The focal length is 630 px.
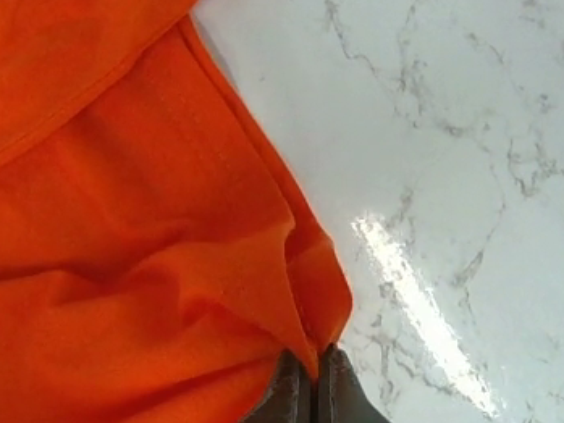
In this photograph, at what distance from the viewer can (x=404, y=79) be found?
0.23m

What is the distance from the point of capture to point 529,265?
227 mm

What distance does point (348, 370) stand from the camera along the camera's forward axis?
0.412 feet

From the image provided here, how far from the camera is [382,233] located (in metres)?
0.23

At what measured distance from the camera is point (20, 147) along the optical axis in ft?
0.72

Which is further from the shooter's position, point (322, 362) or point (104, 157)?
point (104, 157)

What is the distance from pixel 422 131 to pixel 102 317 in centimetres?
12.8

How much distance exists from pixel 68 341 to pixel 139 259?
37 millimetres

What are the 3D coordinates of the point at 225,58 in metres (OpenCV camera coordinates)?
(-0.019, -0.052, 0.226)

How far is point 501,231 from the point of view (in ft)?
0.74

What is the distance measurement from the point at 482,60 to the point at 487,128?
2.4 centimetres

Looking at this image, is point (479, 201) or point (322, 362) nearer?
point (322, 362)

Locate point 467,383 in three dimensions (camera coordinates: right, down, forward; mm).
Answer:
(70, 65, 229)

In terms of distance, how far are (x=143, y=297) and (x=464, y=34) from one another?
0.470 feet

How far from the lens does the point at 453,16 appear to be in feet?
0.73

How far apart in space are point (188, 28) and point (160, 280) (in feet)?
0.28

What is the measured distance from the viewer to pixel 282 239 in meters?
0.20

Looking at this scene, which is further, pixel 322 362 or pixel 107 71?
pixel 107 71

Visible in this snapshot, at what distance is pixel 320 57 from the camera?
22.5cm

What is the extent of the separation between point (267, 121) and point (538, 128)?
0.318 ft

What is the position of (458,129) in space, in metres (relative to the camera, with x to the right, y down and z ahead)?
(0.063, -0.029, 0.225)
